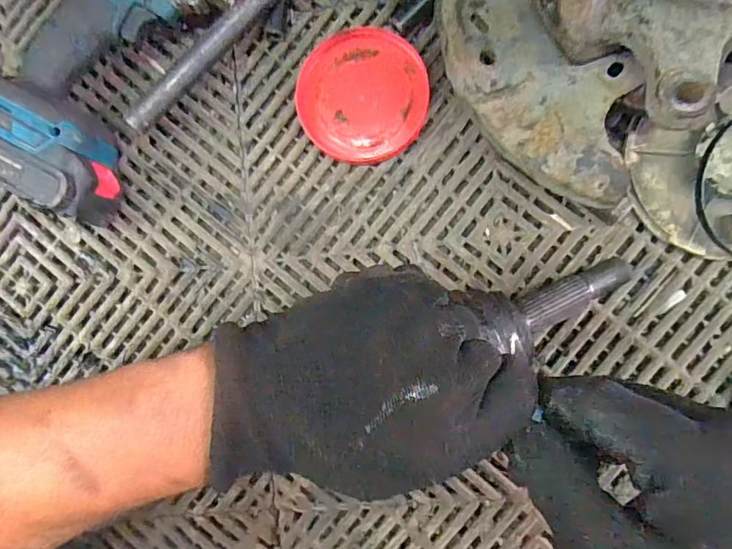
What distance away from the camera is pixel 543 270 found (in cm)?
36.5

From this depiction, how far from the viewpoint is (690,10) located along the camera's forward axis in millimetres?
241

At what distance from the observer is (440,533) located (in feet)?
1.219

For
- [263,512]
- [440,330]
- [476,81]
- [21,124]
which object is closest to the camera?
[440,330]

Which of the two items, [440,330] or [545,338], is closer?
[440,330]

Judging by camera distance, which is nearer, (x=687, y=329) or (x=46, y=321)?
(x=687, y=329)

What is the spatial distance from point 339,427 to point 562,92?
0.747 ft

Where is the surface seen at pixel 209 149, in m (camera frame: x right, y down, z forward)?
(-0.129, -0.103, 0.394)

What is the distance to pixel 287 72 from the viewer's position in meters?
0.389

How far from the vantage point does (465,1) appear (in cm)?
29.7

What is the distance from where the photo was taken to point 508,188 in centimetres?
37.0

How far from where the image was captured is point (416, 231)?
378 mm

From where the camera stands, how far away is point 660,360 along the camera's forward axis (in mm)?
354

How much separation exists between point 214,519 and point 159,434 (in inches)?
10.19

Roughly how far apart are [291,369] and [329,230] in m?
0.213

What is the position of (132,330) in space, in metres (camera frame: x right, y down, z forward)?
(-0.195, 0.046, 0.399)

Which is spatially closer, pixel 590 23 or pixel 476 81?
pixel 590 23

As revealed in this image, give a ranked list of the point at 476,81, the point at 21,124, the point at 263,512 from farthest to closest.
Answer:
the point at 263,512, the point at 21,124, the point at 476,81

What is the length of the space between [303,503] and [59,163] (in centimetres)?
31.1

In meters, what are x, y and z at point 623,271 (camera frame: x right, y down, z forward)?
(0.185, -0.002, 0.342)

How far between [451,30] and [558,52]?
0.212ft

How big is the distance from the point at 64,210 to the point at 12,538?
22.7 centimetres

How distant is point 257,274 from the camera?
39.0 centimetres
